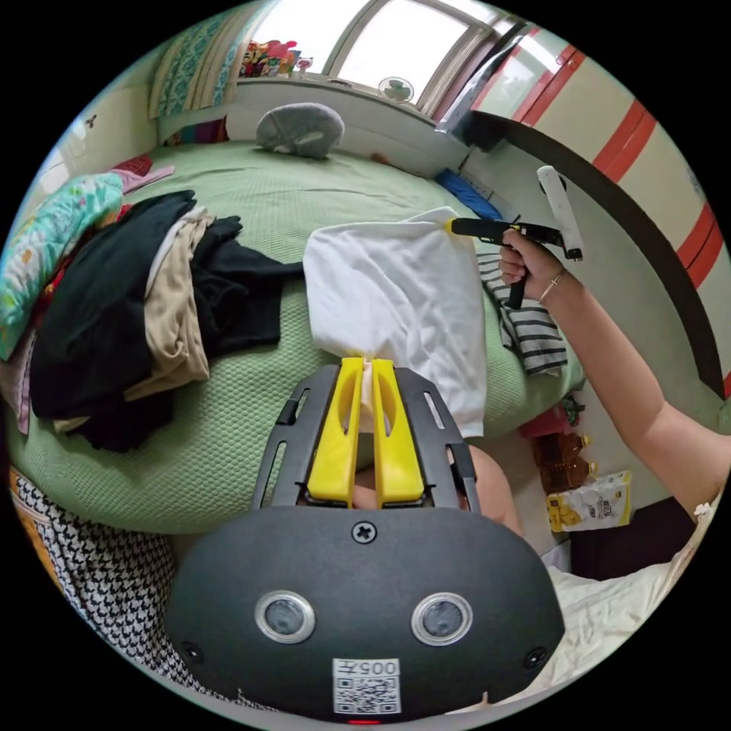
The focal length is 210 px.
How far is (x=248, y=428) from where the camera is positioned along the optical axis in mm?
212

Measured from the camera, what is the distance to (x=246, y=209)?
0.338 meters

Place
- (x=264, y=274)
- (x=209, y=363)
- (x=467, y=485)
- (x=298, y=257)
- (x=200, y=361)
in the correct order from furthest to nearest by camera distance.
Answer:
(x=298, y=257) → (x=264, y=274) → (x=209, y=363) → (x=200, y=361) → (x=467, y=485)

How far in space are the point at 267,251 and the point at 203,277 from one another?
13.3 centimetres

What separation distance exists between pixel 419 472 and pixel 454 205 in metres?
1.348

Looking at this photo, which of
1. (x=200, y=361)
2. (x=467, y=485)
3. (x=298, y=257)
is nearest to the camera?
(x=467, y=485)

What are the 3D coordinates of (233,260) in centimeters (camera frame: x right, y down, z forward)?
(-19.8, -16.2, 25.0)

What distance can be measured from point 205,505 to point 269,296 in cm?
27.7

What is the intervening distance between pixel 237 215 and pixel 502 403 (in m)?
0.654

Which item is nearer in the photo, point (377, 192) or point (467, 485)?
point (467, 485)

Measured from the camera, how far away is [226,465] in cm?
18.8

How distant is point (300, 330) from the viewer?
10.61 inches

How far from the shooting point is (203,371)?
0.593 feet

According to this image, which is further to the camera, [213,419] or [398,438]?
[213,419]

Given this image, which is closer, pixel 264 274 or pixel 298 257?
pixel 264 274

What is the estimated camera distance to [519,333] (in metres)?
0.394

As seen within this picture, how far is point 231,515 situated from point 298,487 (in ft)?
0.717

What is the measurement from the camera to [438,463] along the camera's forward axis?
0.070 meters

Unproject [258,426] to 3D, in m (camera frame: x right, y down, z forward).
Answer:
(-0.124, 0.063, 0.216)

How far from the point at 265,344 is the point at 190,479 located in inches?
7.31

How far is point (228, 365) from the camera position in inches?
8.83

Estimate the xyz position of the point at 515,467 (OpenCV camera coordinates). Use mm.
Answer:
(794, 526, 921)

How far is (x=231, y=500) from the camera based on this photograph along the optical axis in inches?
7.11
